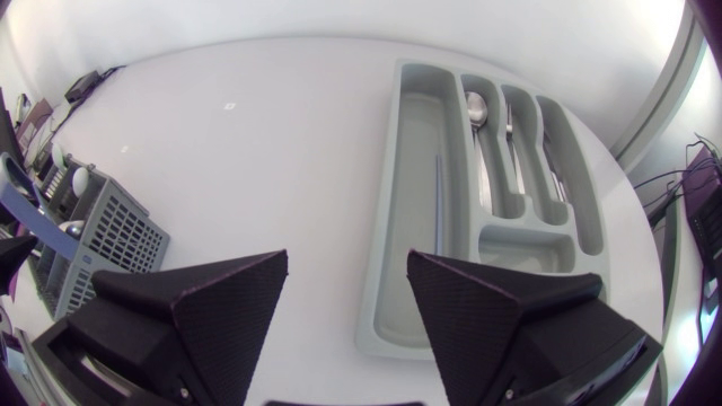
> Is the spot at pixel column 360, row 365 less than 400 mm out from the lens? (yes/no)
yes
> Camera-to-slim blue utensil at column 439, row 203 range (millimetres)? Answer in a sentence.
In camera coordinates, the slim blue utensil at column 439, row 203 has a depth of 266 mm.
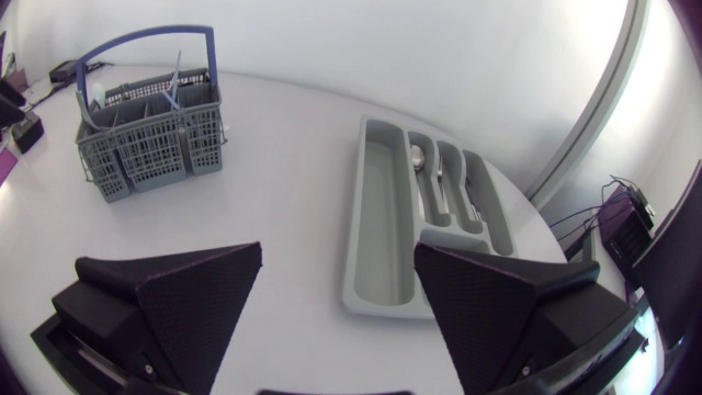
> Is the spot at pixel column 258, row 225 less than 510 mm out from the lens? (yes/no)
yes
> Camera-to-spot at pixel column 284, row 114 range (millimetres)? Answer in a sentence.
In camera coordinates, the spot at pixel column 284, row 114 has a depth of 514 mm.
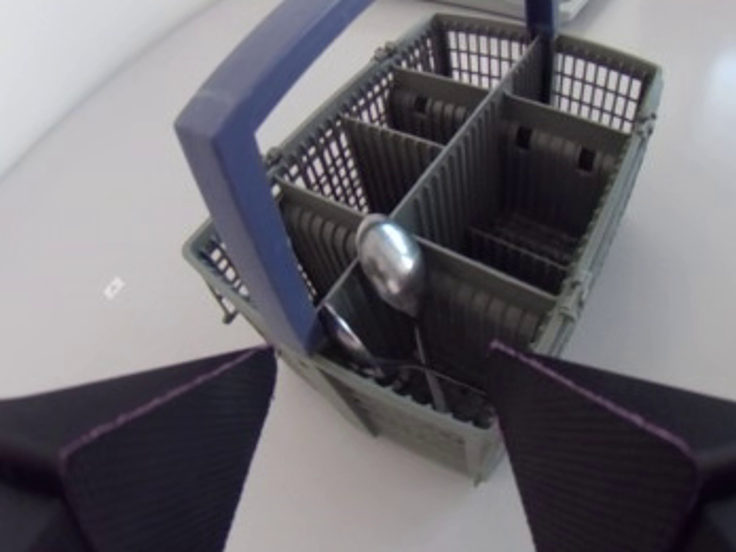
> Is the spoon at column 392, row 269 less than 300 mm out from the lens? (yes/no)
yes
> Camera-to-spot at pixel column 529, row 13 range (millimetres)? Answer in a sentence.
In camera coordinates, the spot at pixel column 529, row 13 has a depth of 229 mm.
